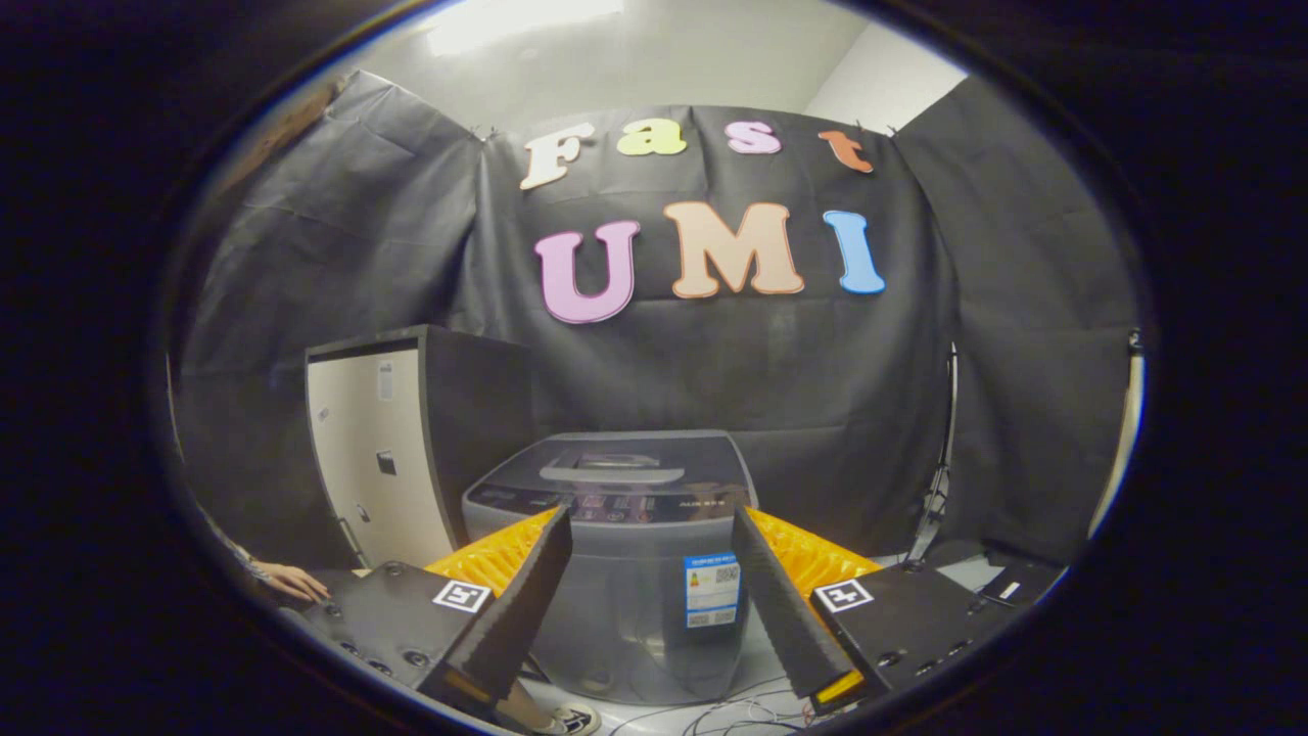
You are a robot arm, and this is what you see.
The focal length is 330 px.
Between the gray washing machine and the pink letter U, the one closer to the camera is the gray washing machine.
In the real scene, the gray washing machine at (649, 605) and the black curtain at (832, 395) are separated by 66.9 centimeters, point to point.
